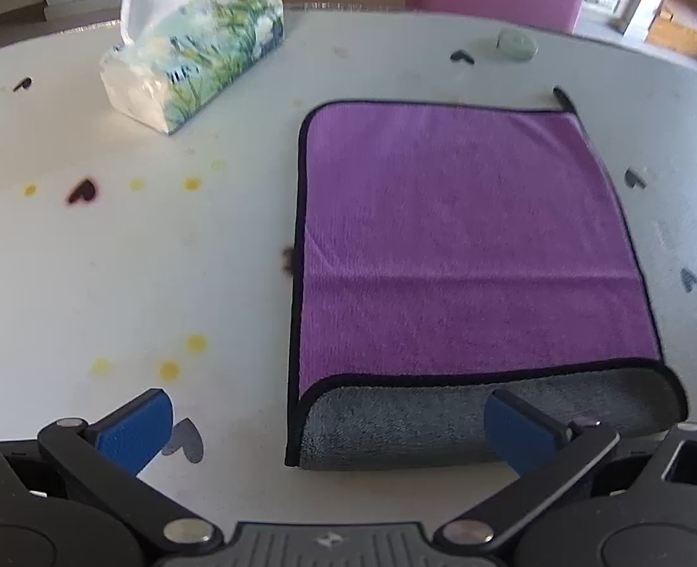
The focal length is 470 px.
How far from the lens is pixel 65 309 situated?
0.304 m

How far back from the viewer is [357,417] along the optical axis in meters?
0.274

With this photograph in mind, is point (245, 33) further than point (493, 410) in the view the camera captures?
Yes

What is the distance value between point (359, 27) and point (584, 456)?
1.666 feet

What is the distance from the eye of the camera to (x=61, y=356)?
0.288m

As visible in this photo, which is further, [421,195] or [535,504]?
[421,195]

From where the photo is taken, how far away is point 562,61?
1.582 feet

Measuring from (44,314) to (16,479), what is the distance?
0.292 m

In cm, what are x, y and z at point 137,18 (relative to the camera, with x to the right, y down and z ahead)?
(-17.2, -22.1, 31.9)

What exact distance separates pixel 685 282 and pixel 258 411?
15.01 inches

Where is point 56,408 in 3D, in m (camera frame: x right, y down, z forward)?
(-0.199, 0.086, 0.272)

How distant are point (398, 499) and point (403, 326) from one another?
0.373 feet

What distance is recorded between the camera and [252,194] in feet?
1.179

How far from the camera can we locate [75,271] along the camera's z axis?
318 mm

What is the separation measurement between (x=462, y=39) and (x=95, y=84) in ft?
1.336

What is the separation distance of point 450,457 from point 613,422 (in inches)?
4.68

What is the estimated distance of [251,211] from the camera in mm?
353

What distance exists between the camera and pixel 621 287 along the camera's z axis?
1.120 feet

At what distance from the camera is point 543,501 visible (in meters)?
0.068

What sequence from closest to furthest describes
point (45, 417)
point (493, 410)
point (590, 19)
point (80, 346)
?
point (493, 410), point (45, 417), point (80, 346), point (590, 19)

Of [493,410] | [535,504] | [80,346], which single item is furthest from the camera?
[80,346]

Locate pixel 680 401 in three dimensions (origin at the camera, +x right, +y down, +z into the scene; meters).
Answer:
(0.250, 0.087, 0.283)
